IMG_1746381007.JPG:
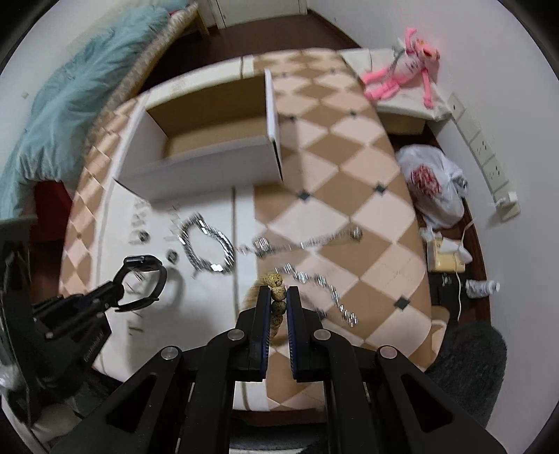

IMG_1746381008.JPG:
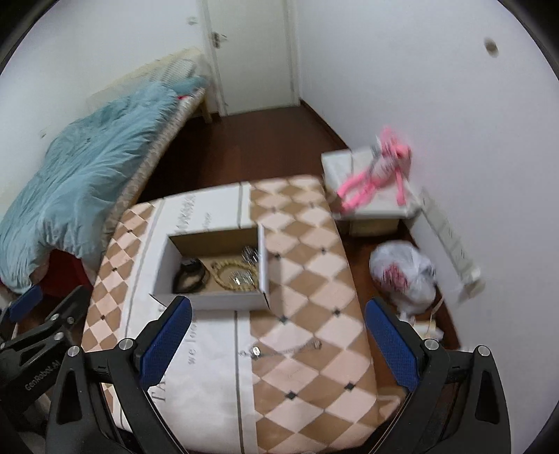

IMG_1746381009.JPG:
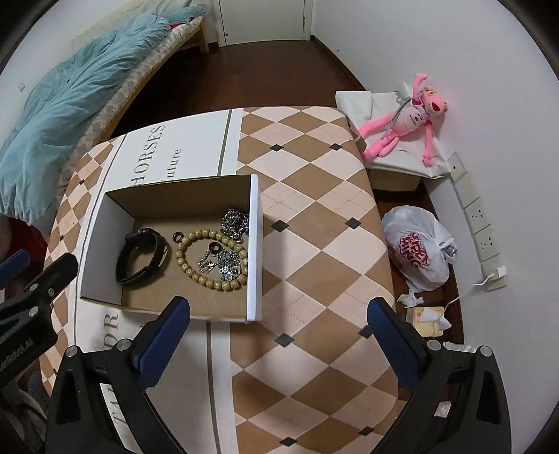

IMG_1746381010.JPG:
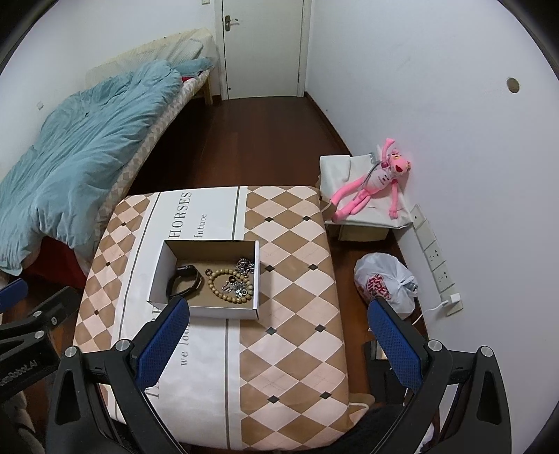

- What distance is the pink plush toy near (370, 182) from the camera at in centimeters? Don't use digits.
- eighty-four centimetres
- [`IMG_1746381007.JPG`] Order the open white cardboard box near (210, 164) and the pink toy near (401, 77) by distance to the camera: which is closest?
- the open white cardboard box
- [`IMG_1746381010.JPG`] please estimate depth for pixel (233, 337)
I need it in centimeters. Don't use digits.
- thirty-three centimetres
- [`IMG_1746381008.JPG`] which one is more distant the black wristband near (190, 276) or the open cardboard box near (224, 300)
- the black wristband
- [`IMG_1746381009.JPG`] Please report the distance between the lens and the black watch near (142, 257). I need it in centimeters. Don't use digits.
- twenty-two centimetres
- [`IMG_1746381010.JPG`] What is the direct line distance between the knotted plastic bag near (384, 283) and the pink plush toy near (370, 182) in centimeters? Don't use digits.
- forty-three centimetres
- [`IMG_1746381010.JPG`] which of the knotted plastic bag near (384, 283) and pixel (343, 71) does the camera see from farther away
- pixel (343, 71)
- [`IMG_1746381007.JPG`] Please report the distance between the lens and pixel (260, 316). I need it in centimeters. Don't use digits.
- nine centimetres
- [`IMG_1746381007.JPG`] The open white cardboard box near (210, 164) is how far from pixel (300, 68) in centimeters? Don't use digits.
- twenty-seven centimetres
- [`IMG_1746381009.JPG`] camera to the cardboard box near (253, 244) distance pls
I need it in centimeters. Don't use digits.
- fifteen centimetres
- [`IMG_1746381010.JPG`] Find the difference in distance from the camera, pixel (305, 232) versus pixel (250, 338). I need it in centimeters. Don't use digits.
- thirteen centimetres
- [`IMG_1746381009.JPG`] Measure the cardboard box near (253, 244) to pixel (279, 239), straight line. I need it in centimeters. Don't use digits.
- eight centimetres
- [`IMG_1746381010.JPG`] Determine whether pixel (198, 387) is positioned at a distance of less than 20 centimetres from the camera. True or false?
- false
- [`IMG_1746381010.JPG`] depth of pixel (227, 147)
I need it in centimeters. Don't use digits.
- one hundred forty-two centimetres
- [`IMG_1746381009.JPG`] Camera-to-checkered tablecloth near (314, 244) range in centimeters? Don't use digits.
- twenty-three centimetres
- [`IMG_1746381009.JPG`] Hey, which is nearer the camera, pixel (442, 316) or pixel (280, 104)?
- pixel (442, 316)
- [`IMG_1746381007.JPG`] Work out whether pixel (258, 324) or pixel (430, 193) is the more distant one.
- pixel (430, 193)
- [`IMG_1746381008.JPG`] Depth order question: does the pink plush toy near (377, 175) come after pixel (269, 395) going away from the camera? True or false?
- true
